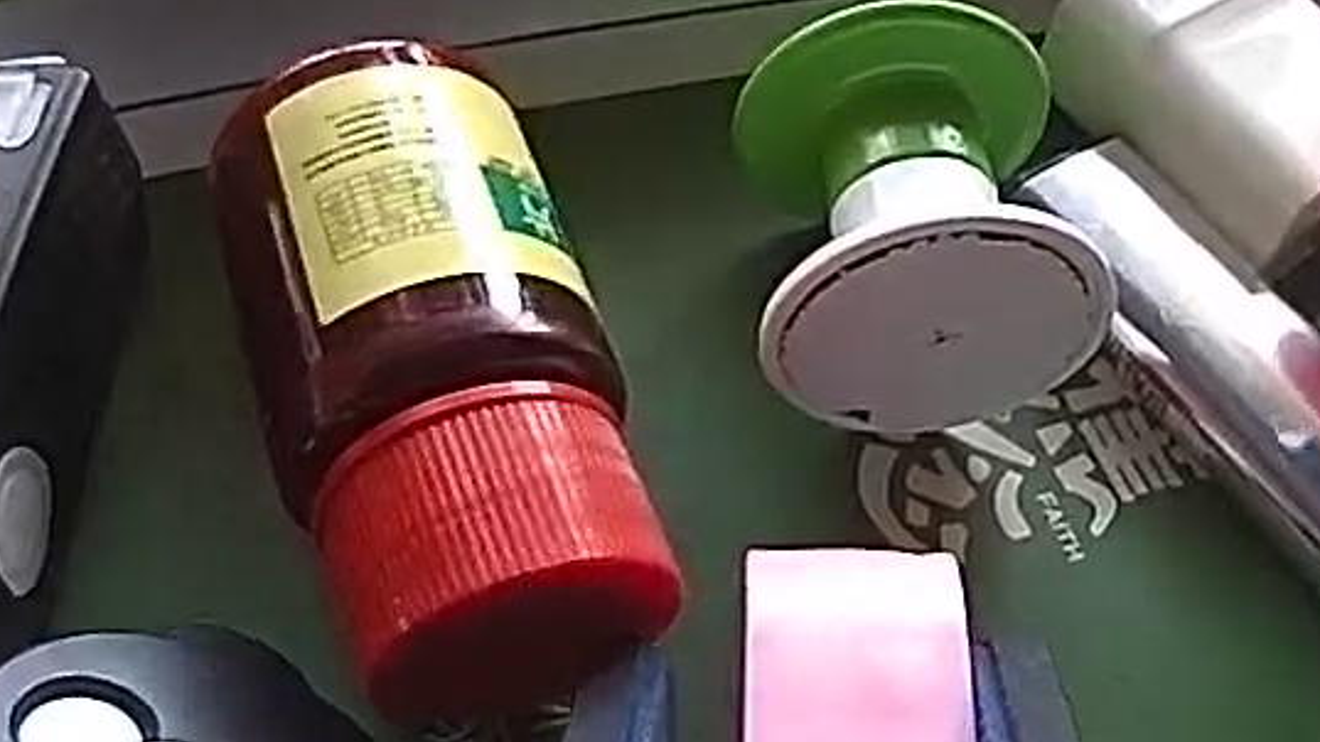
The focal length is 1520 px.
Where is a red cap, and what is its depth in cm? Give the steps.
Pixel: (497, 556)
Endpoints: (337, 617), (646, 489)
Span in the image = √((646 - 337)² + (617 - 489)²) = 334 px
Physical span ≈ 2.6 cm
Depth = focal length × physical span / span in the image = 1520 × 2.6 / 334 = 11.8 cm
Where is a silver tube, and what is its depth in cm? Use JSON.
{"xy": [1299, 441], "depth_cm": 15.2}
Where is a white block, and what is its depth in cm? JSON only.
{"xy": [1237, 82], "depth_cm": 16.9}
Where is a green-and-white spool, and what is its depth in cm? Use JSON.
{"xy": [920, 222], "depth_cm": 13.1}
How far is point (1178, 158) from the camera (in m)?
0.17
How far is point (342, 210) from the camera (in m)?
0.12
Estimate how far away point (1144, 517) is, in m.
0.16
